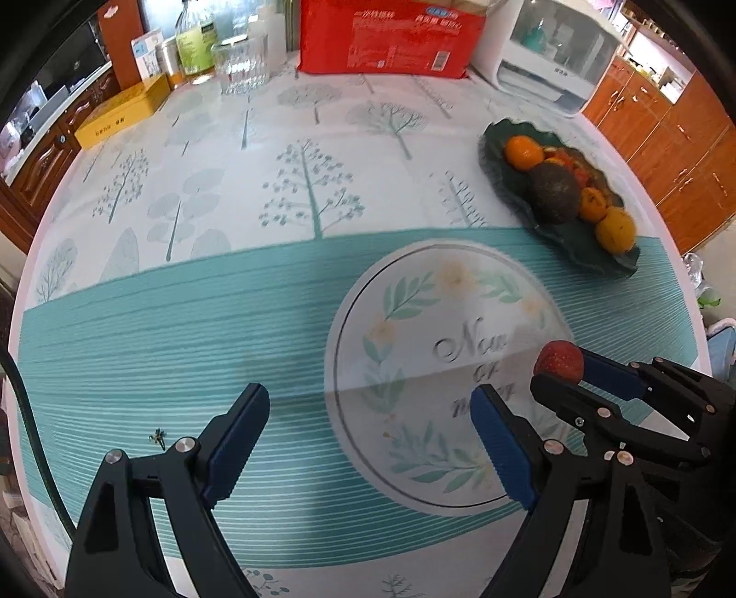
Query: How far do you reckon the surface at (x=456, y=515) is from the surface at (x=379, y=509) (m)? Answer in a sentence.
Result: The distance of the surface at (x=456, y=515) from the surface at (x=379, y=509) is about 0.053 m.
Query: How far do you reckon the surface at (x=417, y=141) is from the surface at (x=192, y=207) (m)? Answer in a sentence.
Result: The distance of the surface at (x=417, y=141) from the surface at (x=192, y=207) is about 0.235 m.
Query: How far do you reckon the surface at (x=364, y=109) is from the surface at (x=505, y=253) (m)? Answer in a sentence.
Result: The distance of the surface at (x=364, y=109) from the surface at (x=505, y=253) is about 0.238 m.
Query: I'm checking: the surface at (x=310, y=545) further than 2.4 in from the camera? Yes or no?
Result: yes
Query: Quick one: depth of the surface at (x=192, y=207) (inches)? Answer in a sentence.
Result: From the lens, the surface at (x=192, y=207) is about 8.2 in away.
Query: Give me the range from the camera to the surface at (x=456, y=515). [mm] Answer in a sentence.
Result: The distance between the lens and the surface at (x=456, y=515) is 145 mm.
